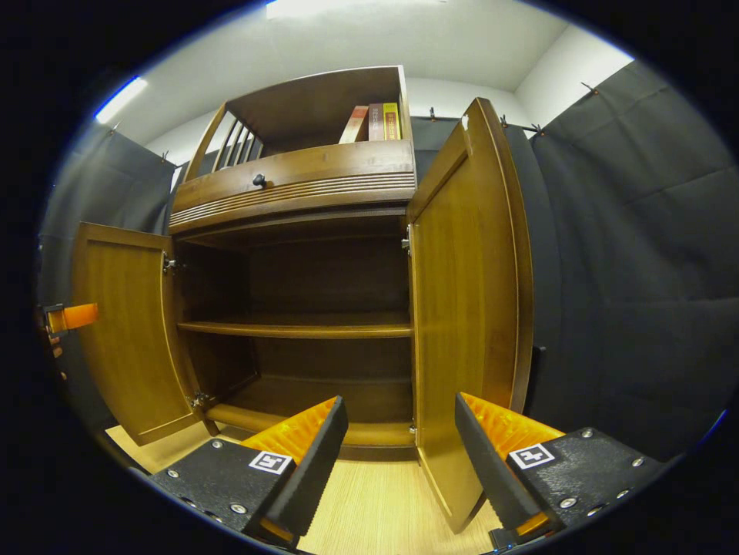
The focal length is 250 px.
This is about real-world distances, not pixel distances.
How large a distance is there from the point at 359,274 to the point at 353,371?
37.0cm

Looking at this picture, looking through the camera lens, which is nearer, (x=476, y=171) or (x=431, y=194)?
(x=476, y=171)

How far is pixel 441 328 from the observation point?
259mm

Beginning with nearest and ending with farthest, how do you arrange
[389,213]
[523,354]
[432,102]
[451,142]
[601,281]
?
[523,354], [451,142], [389,213], [601,281], [432,102]

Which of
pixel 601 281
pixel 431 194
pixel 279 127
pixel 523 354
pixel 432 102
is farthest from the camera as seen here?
pixel 432 102

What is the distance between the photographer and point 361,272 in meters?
0.766

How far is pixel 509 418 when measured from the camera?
8.9 centimetres

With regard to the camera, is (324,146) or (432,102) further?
(432,102)

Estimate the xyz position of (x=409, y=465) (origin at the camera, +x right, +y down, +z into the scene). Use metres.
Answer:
(0.081, 0.497, 0.411)

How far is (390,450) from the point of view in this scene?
485 mm

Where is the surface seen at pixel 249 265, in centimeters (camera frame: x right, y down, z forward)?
(-44.8, -5.2, 84.4)

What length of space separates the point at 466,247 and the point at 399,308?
56.4 centimetres

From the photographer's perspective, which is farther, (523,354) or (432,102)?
(432,102)

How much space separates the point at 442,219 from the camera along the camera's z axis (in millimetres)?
237

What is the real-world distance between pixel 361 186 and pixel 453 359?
0.350 m

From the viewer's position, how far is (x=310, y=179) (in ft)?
1.403

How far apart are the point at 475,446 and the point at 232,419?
0.642 meters

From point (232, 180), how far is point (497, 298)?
0.565m

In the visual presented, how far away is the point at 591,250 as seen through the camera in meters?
0.650

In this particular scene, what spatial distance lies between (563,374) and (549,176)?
1.022 metres

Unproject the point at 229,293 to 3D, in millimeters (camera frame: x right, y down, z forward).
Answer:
(-457, 55, 710)

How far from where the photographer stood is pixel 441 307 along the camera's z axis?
0.256 metres

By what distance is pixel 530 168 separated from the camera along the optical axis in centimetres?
86.9
